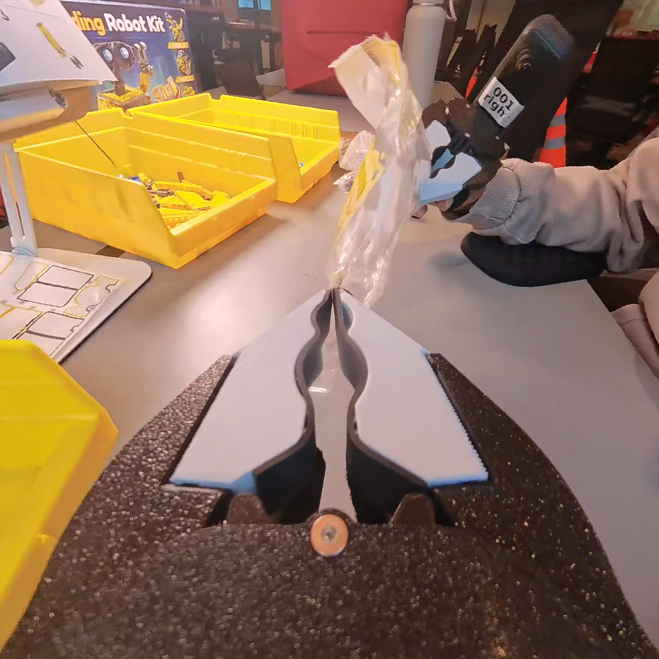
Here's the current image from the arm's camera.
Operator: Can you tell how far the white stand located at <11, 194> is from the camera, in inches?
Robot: 12.2 inches
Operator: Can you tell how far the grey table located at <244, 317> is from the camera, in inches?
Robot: 13.2 inches
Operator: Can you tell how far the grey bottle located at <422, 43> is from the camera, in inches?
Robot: 30.0 inches
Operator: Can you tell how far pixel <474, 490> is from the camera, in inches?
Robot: 2.4 inches
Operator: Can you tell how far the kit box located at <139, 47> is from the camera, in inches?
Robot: 20.6 inches
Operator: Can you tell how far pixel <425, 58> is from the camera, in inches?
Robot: 30.7 inches
